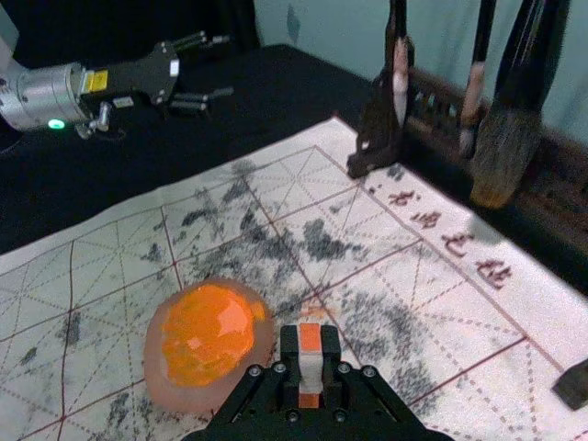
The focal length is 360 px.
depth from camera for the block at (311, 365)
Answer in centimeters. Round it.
15 cm.
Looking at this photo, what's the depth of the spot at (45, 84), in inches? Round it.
13 in.
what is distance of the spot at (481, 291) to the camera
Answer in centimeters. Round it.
Its depth is about 25 cm.
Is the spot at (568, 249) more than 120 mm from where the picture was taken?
Yes.
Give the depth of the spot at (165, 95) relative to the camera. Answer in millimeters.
About 333 mm from the camera.
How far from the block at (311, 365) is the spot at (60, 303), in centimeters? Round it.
Approximately 28 cm.
